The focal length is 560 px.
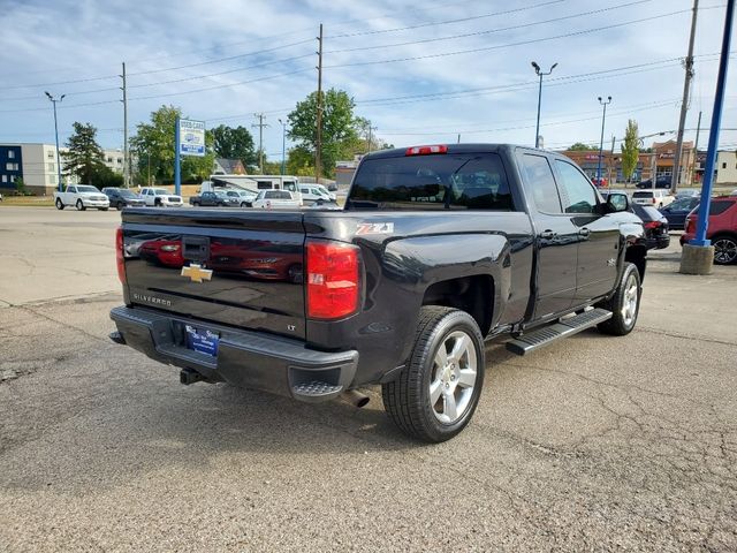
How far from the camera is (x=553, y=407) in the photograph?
13.3 feet

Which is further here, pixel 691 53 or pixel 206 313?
pixel 691 53

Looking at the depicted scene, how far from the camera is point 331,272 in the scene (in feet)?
9.00

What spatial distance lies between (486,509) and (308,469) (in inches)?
39.7

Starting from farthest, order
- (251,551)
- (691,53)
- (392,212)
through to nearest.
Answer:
(691,53)
(392,212)
(251,551)

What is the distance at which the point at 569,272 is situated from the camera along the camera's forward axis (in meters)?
4.74

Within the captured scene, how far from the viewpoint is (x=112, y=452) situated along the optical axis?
3.32 m

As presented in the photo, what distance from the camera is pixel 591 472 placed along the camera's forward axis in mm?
3094

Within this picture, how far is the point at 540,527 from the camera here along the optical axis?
2.59 m

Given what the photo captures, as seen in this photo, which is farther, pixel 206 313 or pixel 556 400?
pixel 556 400

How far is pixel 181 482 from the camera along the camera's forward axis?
117 inches

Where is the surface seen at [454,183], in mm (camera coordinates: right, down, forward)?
(692, -747, 4480)

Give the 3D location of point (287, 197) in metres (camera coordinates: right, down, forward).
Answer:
(-4.97, -4.83, 34.03)

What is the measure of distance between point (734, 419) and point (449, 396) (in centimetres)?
208

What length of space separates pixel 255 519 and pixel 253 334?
0.94 m

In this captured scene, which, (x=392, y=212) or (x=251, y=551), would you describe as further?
(x=392, y=212)

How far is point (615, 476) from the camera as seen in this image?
3057mm

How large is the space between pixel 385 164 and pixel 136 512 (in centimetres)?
336

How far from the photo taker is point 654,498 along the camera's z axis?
2840mm

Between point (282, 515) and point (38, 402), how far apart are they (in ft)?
8.19

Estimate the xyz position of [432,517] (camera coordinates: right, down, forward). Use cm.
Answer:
(31, 115, 266)

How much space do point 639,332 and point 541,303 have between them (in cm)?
272

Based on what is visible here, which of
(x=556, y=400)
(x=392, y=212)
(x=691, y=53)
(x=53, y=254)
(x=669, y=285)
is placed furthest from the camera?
(x=691, y=53)
